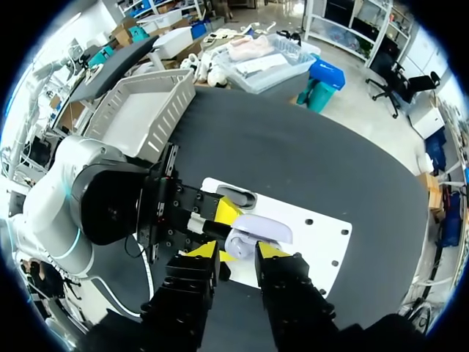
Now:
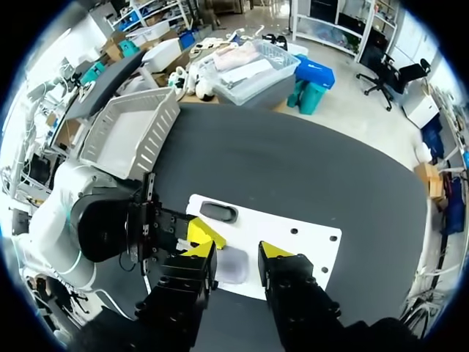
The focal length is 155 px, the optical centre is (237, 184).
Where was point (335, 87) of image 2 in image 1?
[344, 89]
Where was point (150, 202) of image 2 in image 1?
[170, 177]
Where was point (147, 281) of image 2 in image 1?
[149, 270]
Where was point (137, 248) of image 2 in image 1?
[149, 231]
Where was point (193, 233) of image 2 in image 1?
[222, 213]
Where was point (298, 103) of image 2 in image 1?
[307, 100]
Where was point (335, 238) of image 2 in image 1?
[347, 232]
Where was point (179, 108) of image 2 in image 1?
[195, 91]
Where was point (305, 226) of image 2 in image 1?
[319, 217]
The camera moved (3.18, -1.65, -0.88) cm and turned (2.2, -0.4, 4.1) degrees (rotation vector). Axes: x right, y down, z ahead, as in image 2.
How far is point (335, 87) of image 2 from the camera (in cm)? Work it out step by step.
In image 1: (344, 89)
Lens distortion: too large to triangulate
Estimated depth ≈ 126.8 cm
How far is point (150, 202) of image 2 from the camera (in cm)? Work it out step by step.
In image 1: (170, 177)
Lens distortion: too large to triangulate
Estimated depth ≈ 15.1 cm
